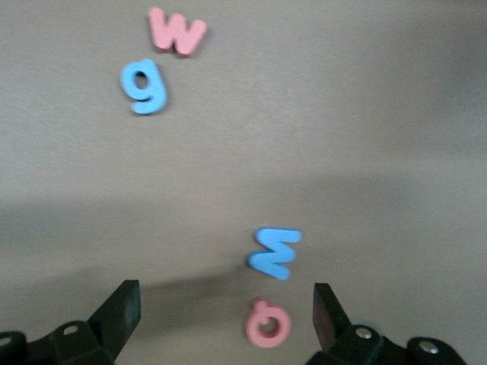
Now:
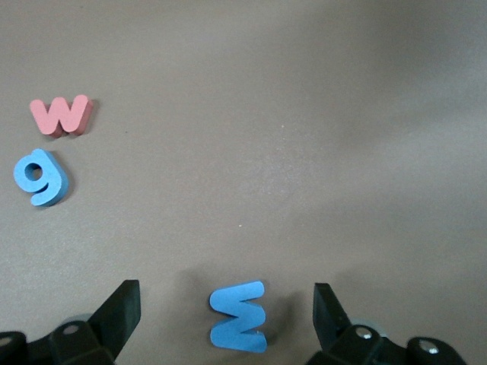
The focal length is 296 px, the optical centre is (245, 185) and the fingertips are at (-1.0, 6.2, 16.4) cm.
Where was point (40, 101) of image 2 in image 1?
[161, 11]
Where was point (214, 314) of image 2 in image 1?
[257, 244]
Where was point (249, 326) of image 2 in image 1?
[281, 260]
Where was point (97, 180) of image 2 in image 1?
[191, 106]
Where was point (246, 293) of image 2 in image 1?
[286, 237]
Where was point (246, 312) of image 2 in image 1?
[281, 250]
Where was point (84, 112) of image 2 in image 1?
[198, 38]
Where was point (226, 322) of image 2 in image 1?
[264, 253]
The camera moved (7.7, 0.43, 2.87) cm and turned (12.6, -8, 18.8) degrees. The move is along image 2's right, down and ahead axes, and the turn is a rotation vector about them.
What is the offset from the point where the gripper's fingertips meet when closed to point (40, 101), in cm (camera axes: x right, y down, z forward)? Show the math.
Match in image 1: (161, 11)
Lens distortion: small
Corrected for the turn = (161, 11) rotated by (-12.6, 8, -18.8) degrees = (174, 118)
Shift in x = 174 - 40 = 134 px
Pixels from centre = 174 - 245 = -71 px
Depth = (focal length * move right - pixels from centre * move ahead) / shift = (296 * 7.7 - (-71) * 2.87) / 134 = (2279.2 - (-203.77)) / 134 = 2482.97 / 134 = 18.5 cm
Right of the camera ≈ -13.0 cm
Down from the camera ≈ -5.3 cm
Offset = (right, down, depth) - fingertips = (-13.0, -5.3, 18.5) - (-1.0, 6.2, 16.4) = (-12.0, -11.5, 2.1) cm
Is that point where the fingertips would close? no
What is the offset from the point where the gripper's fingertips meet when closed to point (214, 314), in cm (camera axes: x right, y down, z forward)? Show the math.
Match in image 1: (257, 244)
Lens distortion: small
Corrected for the turn = (257, 244) rotated by (-12.6, 8, -18.8) degrees = (332, 302)
Shift in x = 332 - 214 = 118 px
Pixels from centre = 332 - 245 = 87 px
Depth = (focal length * move right - pixels from centre * move ahead) / shift = (296 * 7.7 - 87 * 2.87) / 118 = (2279.2 - 249.69) / 118 = 2029.51 / 118 = 17.2 cm
Right of the camera = (x - centre x) * depth / focal length = (214 - 245) * 17.2 / 296 = -1.8 cm
Down from the camera = (y - centre y) * depth / focal length = (314 - 185) * 17.2 / 296 = 7.5 cm
Offset = (right, down, depth) - fingertips = (-1.8, 7.5, 17.2) - (-1.0, 6.2, 16.4) = (-0.8, 1.3, 0.8) cm
Is that point where the fingertips would close? maybe
